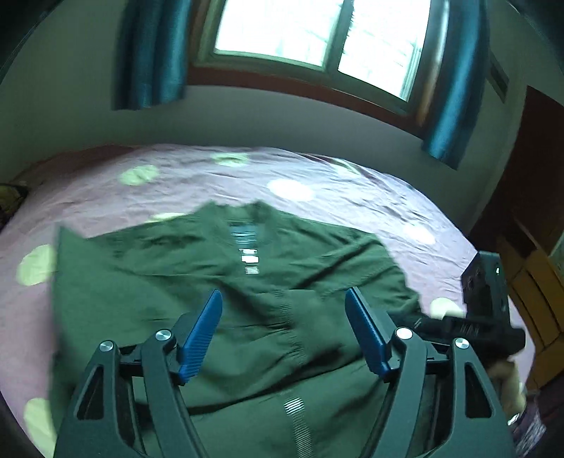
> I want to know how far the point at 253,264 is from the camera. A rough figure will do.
12in
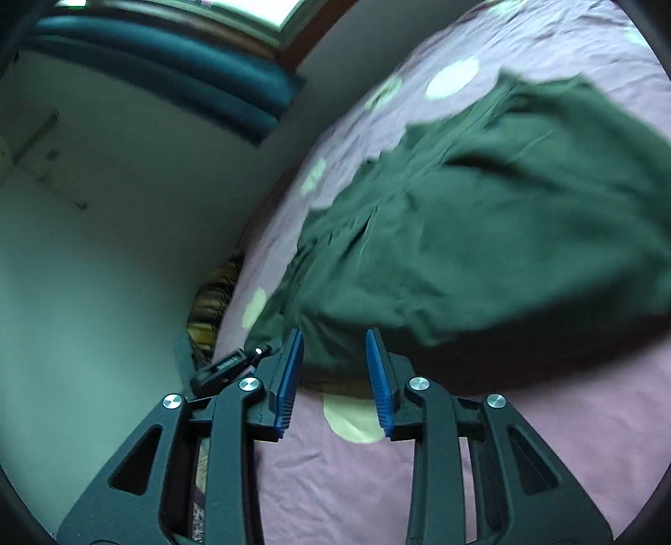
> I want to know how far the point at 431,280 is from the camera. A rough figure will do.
6in
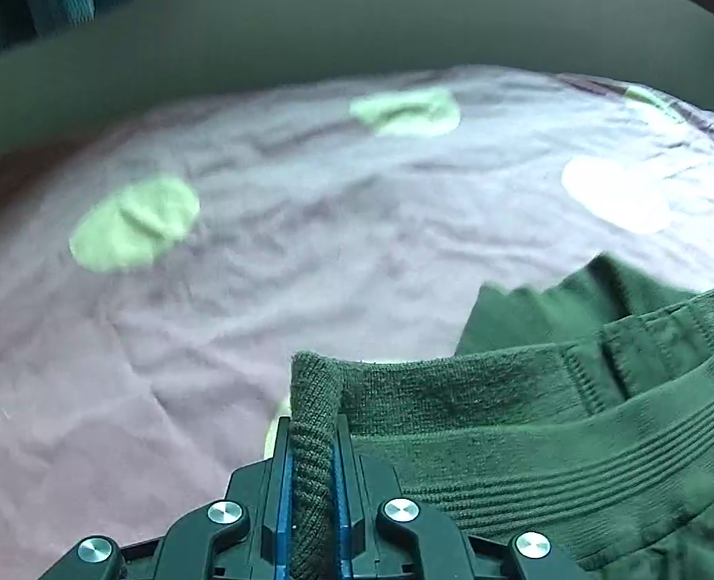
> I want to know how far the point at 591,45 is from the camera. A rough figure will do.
23in
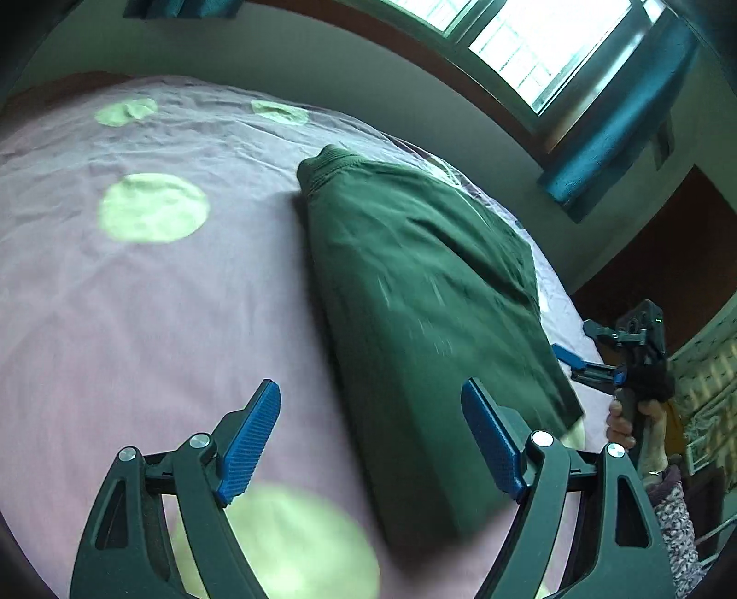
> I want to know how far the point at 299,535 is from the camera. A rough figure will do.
4in
